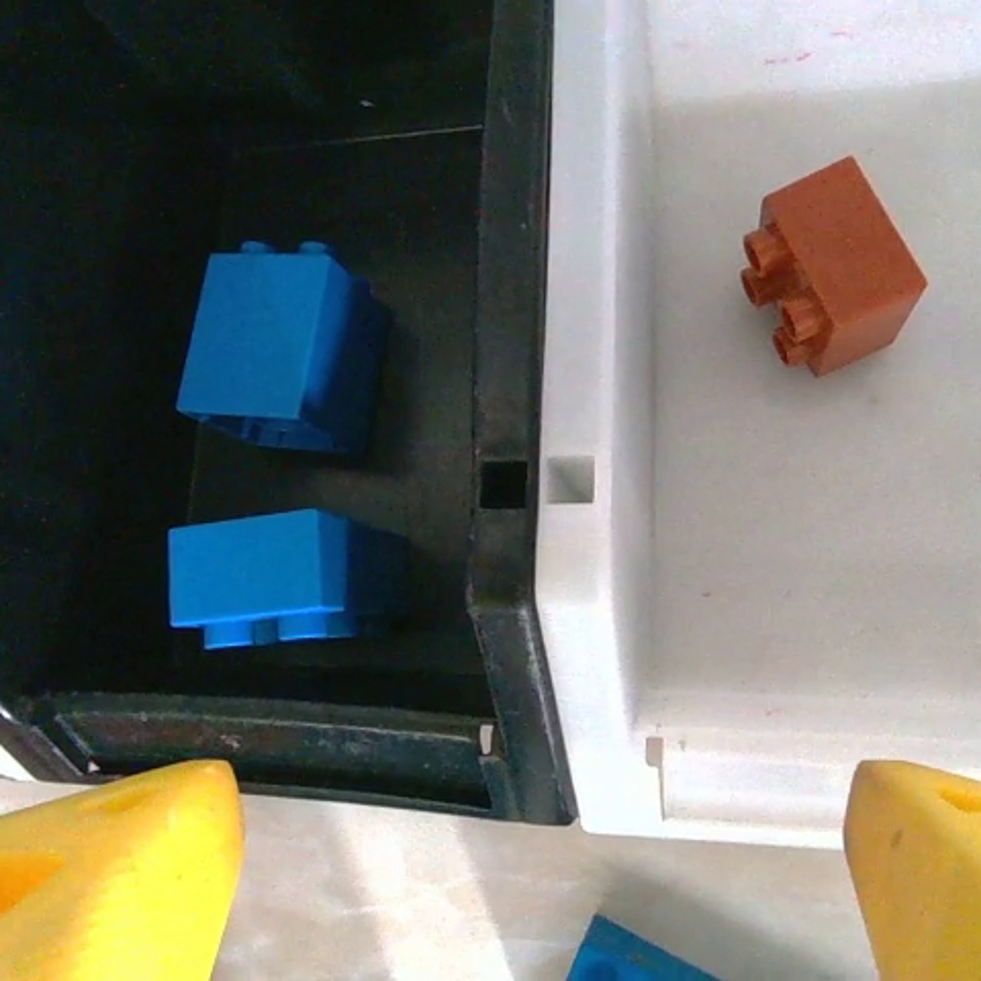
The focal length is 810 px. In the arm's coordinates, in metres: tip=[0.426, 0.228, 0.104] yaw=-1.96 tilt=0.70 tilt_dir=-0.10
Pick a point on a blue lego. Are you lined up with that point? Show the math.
Blue lego: at (287, 342)
Going straight down, the gripper lands at: (603, 764)
Gap right in the picture: about -0.069 m
Gap up in the picture: about 0.086 m
Picture right, in the arm's axes = (cos(yaw), sin(yaw)) = (cos(-1.96), sin(-1.96)) = (-0.379, -0.925)
Picture up, in the arm's axes = (-sin(yaw), cos(yaw)) = (0.925, -0.379)
Move = gap right * picture right + gap up * picture up = -0.069 * (-0.379, -0.925) + 0.086 * (0.925, -0.379) = (0.106, 0.031) m
Target = tip + move = (0.426, 0.228) + (0.106, 0.031) = (0.532, 0.259) m
Length of the move = sqrt(0.106^2 + 0.031^2) = 0.110 m
Lined up (within 0.02 m)? 0.110 >= 0.02, so no
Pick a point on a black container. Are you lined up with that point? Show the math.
Black container: at (119, 142)
Going straight down, the gripper lands at: (603, 764)
Gap right in the picture: about -0.108 m
Gap up in the picture: about 0.135 m
Picture right, in the arm's axes = (cos(yaw), sin(yaw)) = (cos(-1.96), sin(-1.96)) = (-0.379, -0.925)
Picture up, in the arm's axes = (-sin(yaw), cos(yaw)) = (0.925, -0.379)
Move = gap right * picture right + gap up * picture up = -0.108 * (-0.379, -0.925) + 0.135 * (0.925, -0.379) = (0.166, 0.049) m
Target = tip + move = (0.426, 0.228) + (0.166, 0.049) = (0.592, 0.277) m
Length of the move = sqrt(0.166^2 + 0.049^2) = 0.173 m
Lined up (within 0.02 m)? 0.173 >= 0.02, so no
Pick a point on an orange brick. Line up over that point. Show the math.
Orange brick: at (841, 276)
Going straight down, the gripper lands at: (603, 764)
Gap right in the picture: about 0.047 m
Gap up in the picture: about 0.088 m
Picture right, in the arm's axes = (cos(yaw), sin(yaw)) = (cos(-1.96), sin(-1.96)) = (-0.379, -0.925)
Picture up, in the arm's axes = (-sin(yaw), cos(yaw)) = (0.925, -0.379)
Move = gap right * picture right + gap up * picture up = 0.047 * (-0.379, -0.925) + 0.088 * (0.925, -0.379) = (0.064, -0.077) m
Target = tip + move = (0.426, 0.228) + (0.064, -0.077) = (0.490, 0.151) m
Length of the move = sqrt(0.064^2 + (-0.077)^2) = 0.100 m
Lined up before moving (within 0.02 m)? 0.100 >= 0.02, so no
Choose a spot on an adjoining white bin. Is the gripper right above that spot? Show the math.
Adjoining white bin: at (918, 552)
Going straight down, the gripper lands at: (603, 764)
Gap right in the picture: about 0.063 m
Gap up in the picture: about 0.040 m
Picture right, in the arm's axes = (cos(yaw), sin(yaw)) = (cos(-1.96), sin(-1.96)) = (-0.379, -0.925)
Picture up, in the arm's axes = (-sin(yaw), cos(yaw)) = (0.925, -0.379)
Move = gap right * picture right + gap up * picture up = 0.063 * (-0.379, -0.925) + 0.040 * (0.925, -0.379) = (0.013, -0.073) m
Target = tip + move = (0.426, 0.228) + (0.013, -0.073) = (0.439, 0.155) m
Length of the move = sqrt(0.013^2 + (-0.073)^2) = 0.074 m
Lined up (within 0.02 m)? 0.074 >= 0.02, so no
